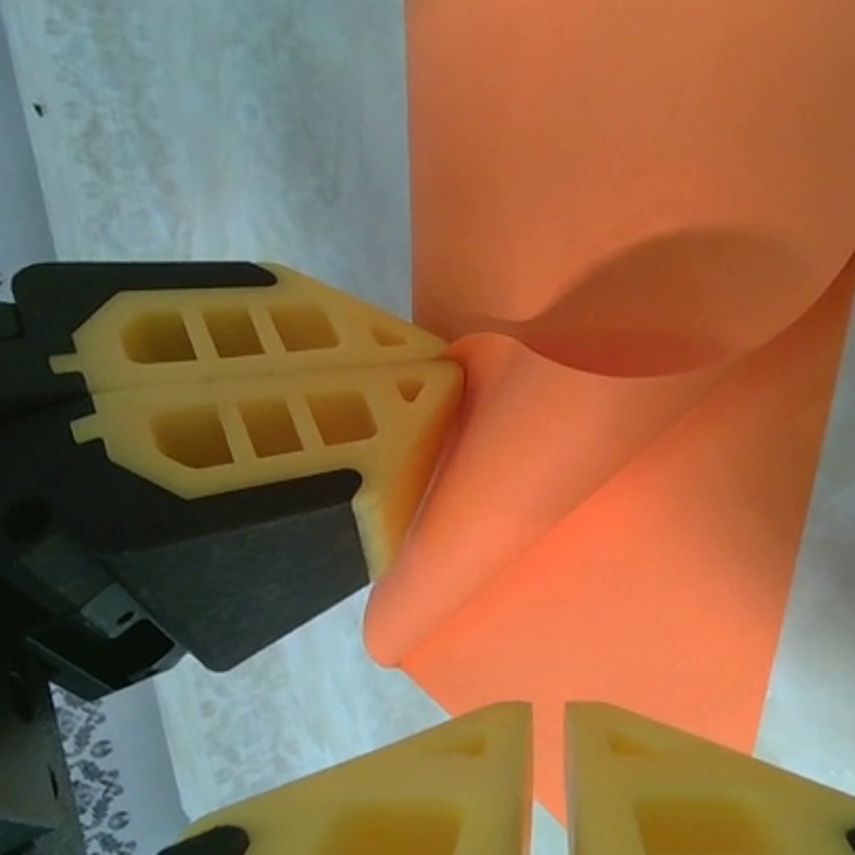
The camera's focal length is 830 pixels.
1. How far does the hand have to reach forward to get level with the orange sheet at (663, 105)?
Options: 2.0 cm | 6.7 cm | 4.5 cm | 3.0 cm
4.5 cm
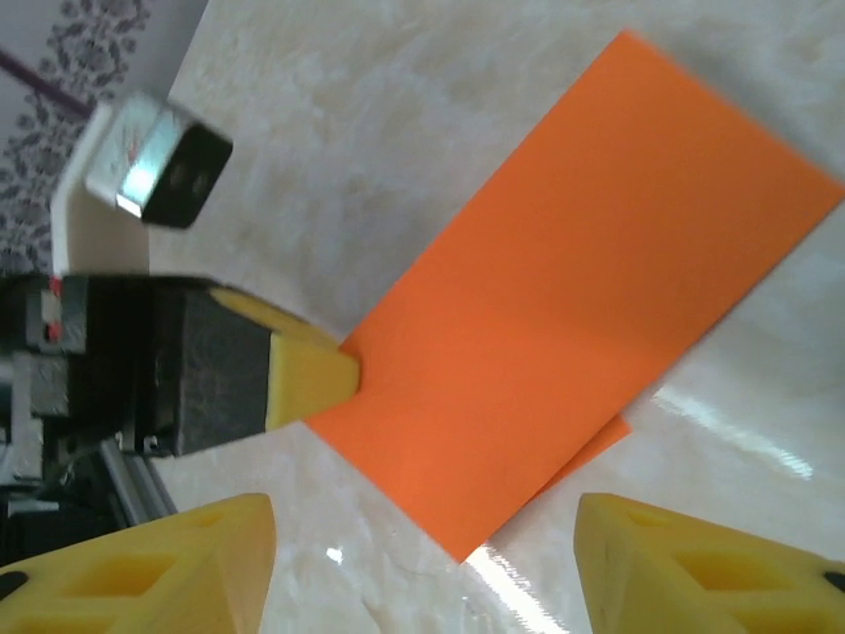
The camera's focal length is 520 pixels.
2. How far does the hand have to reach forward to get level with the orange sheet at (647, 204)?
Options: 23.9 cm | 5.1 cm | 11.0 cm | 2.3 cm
11.0 cm
